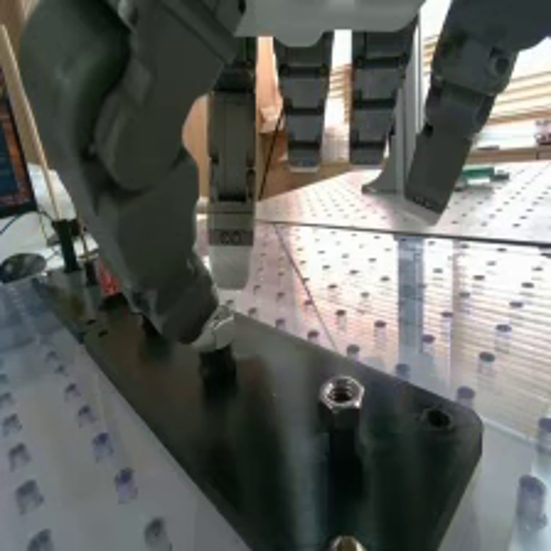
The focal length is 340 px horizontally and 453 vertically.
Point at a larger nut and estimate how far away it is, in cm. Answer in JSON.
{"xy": [340, 399], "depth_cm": 10.1}
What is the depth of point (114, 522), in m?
0.098
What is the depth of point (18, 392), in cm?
16.8
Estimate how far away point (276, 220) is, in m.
0.434
